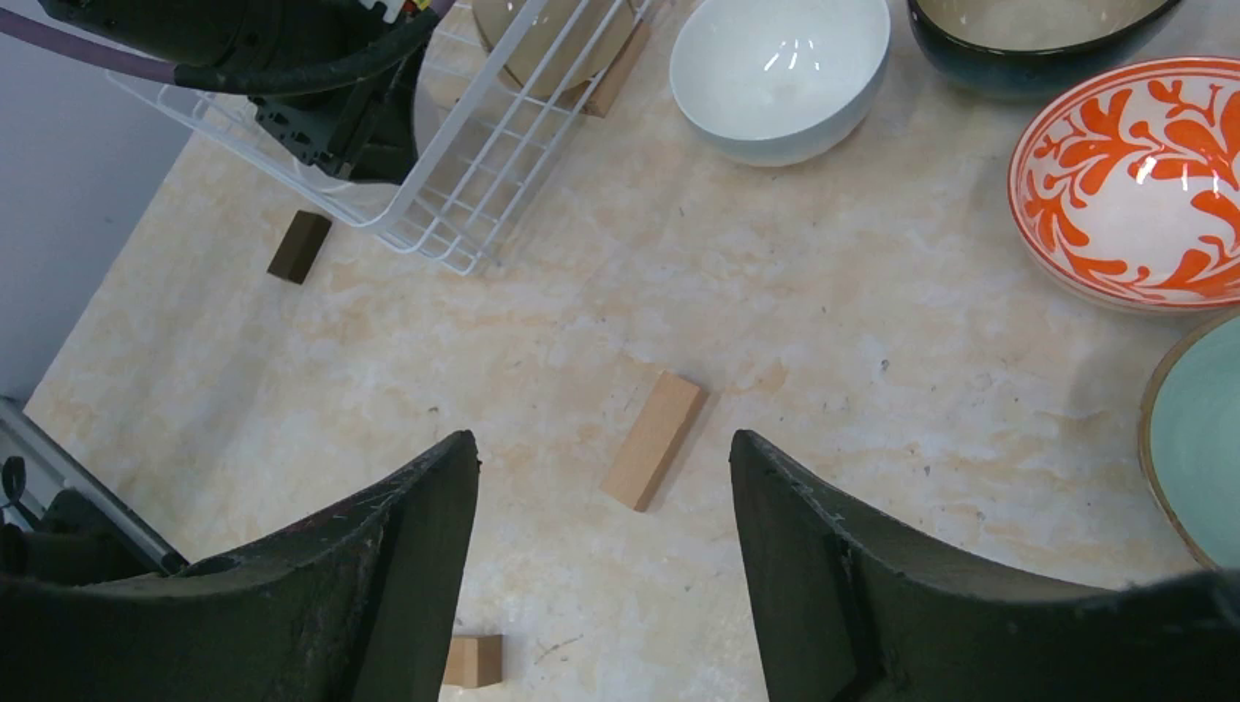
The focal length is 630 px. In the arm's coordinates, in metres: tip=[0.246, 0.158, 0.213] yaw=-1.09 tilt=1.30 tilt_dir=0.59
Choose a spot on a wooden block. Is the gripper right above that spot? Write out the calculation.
Wooden block: at (664, 420)
Spot straight below the gripper: (758, 543)
Error right in the image ≈ -0.043 m
Error up in the image ≈ 0.065 m
Image right, in the arm's axes = (cos(yaw), sin(yaw)) = (cos(-1.09), sin(-1.09)) = (0.462, -0.887)
Image up, in the arm's axes = (-sin(yaw), cos(yaw)) = (0.887, 0.462)
Move = error right × image right + error up × image up = -0.043 × (0.462, -0.887) + 0.065 × (0.887, 0.462) = (0.038, 0.068) m
Target = tip + move = (0.246, 0.158) + (0.038, 0.068) = (0.284, 0.226) m
Distance to move = √(0.038² + 0.068²) = 0.078 m
Lined up (within 0.02 m)? 0.078 ≥ 0.02, so no
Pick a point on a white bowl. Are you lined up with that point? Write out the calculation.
White bowl: at (777, 59)
Spot straight below the gripper: (758, 543)
Error right in the image ≈ 0.042 m
Error up in the image ≈ 0.275 m
Image right, in the arm's axes = (cos(yaw), sin(yaw)) = (cos(-1.09), sin(-1.09)) = (0.462, -0.887)
Image up, in the arm's axes = (-sin(yaw), cos(yaw)) = (0.887, 0.462)
Move = error right × image right + error up × image up = 0.042 × (0.462, -0.887) + 0.275 × (0.887, 0.462) = (0.263, 0.090) m
Target = tip + move = (0.246, 0.158) + (0.263, 0.090) = (0.509, 0.248) m
Distance to move = √(0.263² + 0.090²) = 0.278 m
Lined up (within 0.02 m)? 0.278 ≥ 0.02, so no
